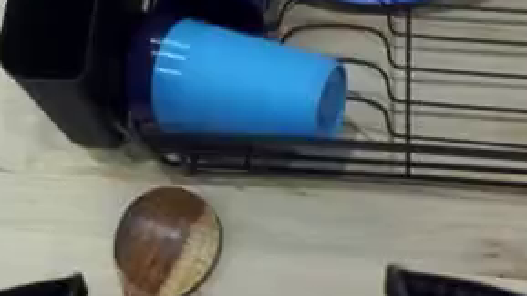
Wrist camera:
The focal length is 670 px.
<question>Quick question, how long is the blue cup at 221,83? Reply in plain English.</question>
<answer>The longest side of the blue cup at 221,83 is approximately 13.1 cm.</answer>
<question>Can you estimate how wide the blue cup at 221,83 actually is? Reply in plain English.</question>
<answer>The true width of the blue cup at 221,83 is 5.9 cm.</answer>
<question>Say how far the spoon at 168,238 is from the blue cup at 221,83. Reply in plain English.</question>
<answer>In the real scene, the spoon at 168,238 and the blue cup at 221,83 are separated by 11.5 cm, point to point.</answer>
